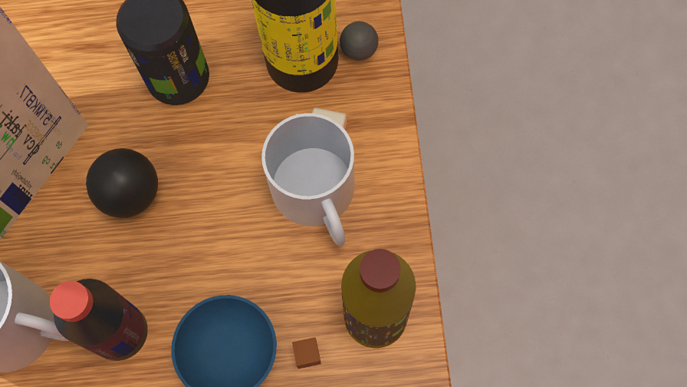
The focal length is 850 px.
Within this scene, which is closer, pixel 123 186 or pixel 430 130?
pixel 123 186

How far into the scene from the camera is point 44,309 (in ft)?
2.543

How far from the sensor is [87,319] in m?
0.676

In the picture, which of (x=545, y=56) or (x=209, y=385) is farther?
(x=545, y=56)

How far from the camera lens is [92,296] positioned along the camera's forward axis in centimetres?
67.5

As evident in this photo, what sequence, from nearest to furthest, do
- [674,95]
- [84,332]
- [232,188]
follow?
[84,332], [232,188], [674,95]

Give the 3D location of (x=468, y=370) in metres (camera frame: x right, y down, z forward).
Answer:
(0.207, 0.292, 1.402)

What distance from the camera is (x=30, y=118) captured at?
0.768 meters

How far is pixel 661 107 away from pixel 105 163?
43.82 inches

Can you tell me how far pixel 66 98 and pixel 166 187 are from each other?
0.418 feet

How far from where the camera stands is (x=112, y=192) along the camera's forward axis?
30.71 inches

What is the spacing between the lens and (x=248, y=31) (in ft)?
2.956

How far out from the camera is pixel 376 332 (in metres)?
0.711

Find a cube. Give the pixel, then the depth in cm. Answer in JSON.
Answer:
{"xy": [306, 352], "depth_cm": 76.8}

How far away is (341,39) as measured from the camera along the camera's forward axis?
34.02 inches

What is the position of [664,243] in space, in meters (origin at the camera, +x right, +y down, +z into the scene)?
(0.554, 0.085, 1.466)

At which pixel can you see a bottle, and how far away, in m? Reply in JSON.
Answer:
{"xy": [377, 297], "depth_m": 0.643}

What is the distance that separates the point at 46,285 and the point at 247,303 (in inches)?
7.91

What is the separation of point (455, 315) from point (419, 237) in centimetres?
64.0

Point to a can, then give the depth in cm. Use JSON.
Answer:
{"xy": [164, 48], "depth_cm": 76.3}
